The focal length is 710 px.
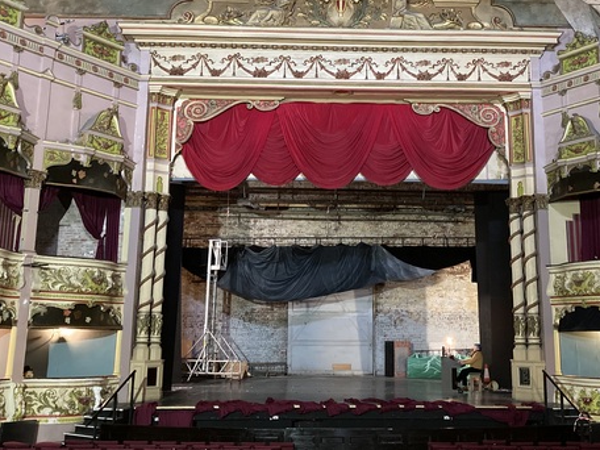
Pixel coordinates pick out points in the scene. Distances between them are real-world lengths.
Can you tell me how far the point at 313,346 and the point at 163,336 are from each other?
8307mm

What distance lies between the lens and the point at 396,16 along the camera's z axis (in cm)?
1762

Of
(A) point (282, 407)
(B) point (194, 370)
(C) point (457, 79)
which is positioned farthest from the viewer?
(B) point (194, 370)

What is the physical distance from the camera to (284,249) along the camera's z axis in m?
24.7

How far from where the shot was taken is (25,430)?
46.4ft

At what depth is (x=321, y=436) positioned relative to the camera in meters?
13.2

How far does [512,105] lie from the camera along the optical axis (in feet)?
57.6

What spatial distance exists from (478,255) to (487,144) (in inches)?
146

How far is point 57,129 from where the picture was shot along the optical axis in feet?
52.0

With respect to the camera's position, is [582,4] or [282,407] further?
[582,4]

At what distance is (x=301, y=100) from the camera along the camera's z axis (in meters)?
18.2

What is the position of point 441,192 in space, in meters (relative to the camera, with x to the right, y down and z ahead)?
(4.82, -1.10, 24.03)

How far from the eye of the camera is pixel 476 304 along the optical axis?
1005 inches

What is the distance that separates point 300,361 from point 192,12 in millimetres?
12968

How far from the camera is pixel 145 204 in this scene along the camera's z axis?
17235 mm

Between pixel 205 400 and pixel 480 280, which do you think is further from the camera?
pixel 480 280

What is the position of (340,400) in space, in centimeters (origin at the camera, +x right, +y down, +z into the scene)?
(92, 394, 1621)

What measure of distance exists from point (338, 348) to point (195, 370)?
5285mm

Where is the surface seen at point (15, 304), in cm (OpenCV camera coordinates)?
(-563, 156, 1472)

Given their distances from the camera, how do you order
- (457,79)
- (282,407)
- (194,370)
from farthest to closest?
(194,370) > (457,79) > (282,407)

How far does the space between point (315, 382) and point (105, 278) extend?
8326 millimetres

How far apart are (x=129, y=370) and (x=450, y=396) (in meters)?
7.45

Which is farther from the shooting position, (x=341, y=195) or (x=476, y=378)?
(x=341, y=195)
